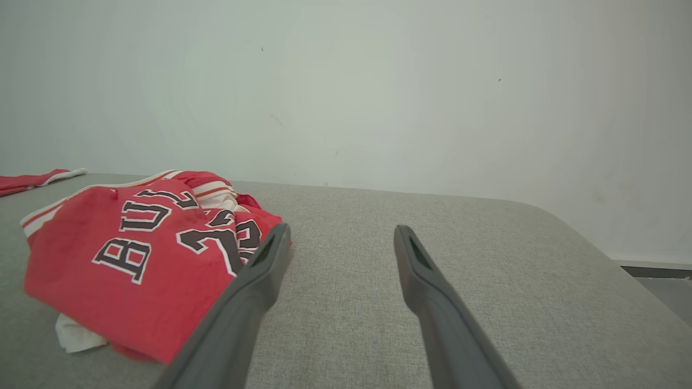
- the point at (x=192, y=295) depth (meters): 0.17
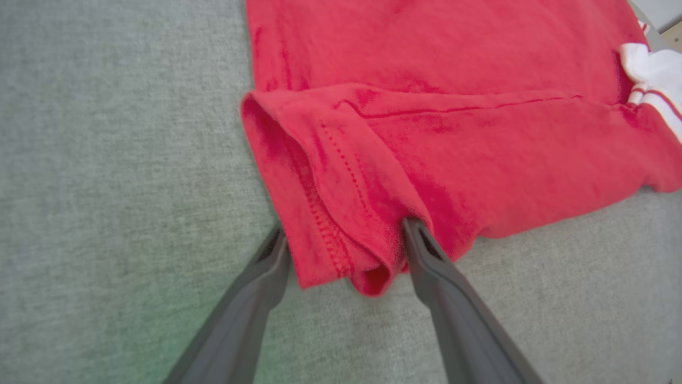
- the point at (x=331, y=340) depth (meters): 0.09
